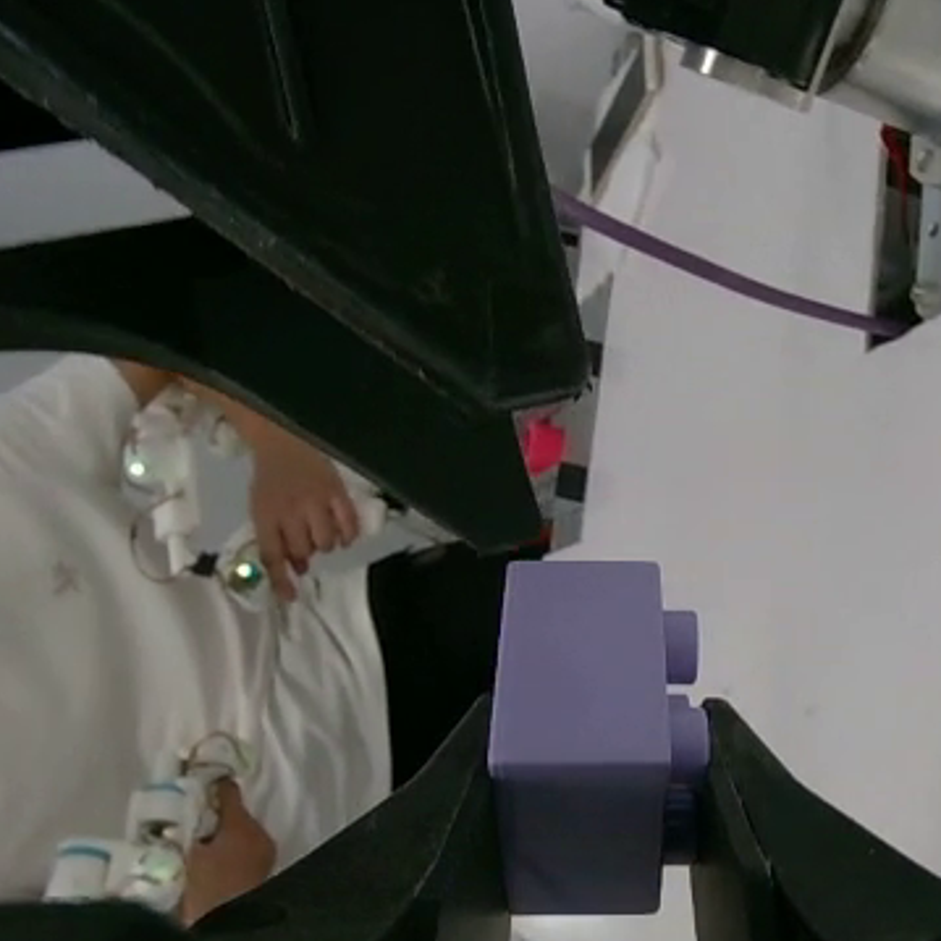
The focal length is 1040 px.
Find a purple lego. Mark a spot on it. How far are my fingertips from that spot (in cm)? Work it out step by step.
Where the fingertips would meet: at (602, 724), depth ≈ 14.9 cm
Purple lego: at (598, 756), depth ≈ 10.6 cm
Forward = object depth − fingertip depth = 10.6 − 14.9 = -4.3 cm
Right of the fingertips ≈ 0.0 cm
Down from the fingertips ≈ -0.3 cm
Total distance = √(forward² + right² + down²) = √((-4.3)² + 0.0² + (-0.3)²) = 4.3 cm
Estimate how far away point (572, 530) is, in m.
0.844
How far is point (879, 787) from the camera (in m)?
0.429
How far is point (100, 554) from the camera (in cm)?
97.8
